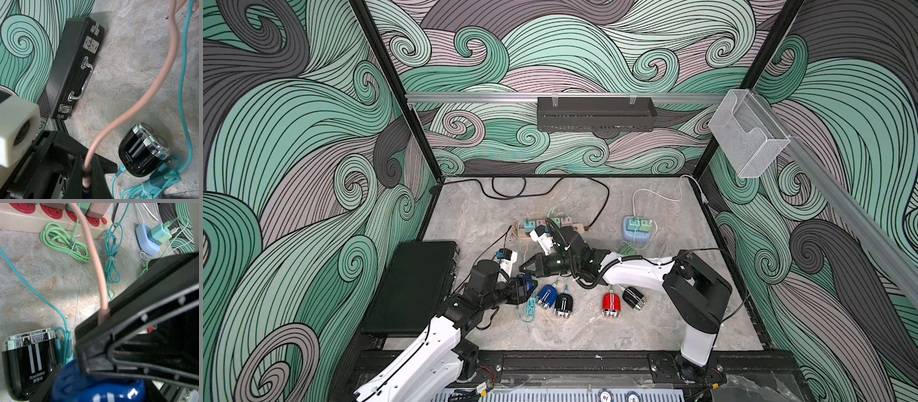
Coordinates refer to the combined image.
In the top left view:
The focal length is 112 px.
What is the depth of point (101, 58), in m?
0.31
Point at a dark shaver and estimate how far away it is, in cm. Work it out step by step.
Position in the image: (143, 151)
Edge pixels: (125, 168), (160, 136)
Size in the image = √((160 - 125)² + (168 - 136)²) = 47 px
Real size ≈ 6.8 cm
Distance from the camera = focal length · real size / size in the image = 112 · 6.8 / 47 = 16.2 cm
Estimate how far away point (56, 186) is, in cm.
13.7
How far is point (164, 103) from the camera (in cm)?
16.6
